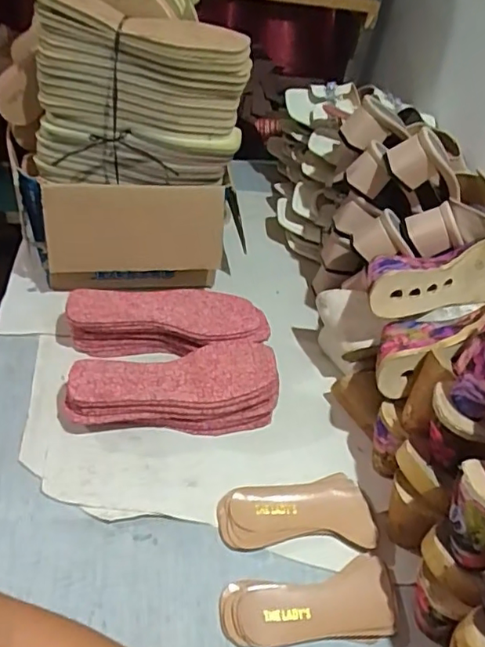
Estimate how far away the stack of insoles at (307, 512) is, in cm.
59.8
